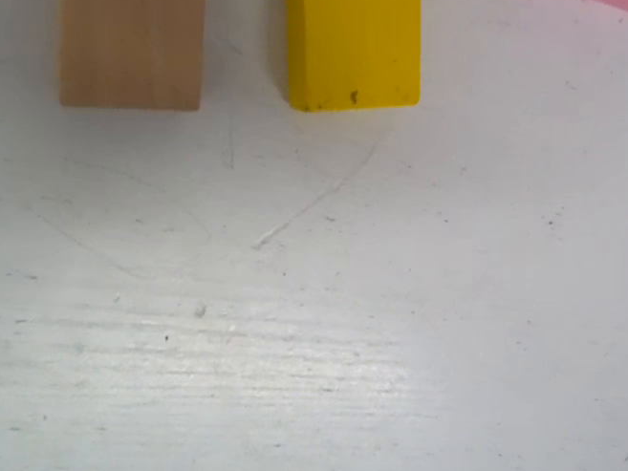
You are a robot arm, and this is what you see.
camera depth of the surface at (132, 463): 16.7 centimeters
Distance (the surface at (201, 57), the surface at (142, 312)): 5.9 centimeters
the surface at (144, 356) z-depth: 15.9 centimeters
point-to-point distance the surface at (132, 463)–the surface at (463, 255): 10.0 centimeters
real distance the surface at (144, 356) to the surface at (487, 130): 10.3 centimeters
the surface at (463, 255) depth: 17.9 centimeters
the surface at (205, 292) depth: 15.9 centimeters
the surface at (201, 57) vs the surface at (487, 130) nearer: the surface at (201, 57)
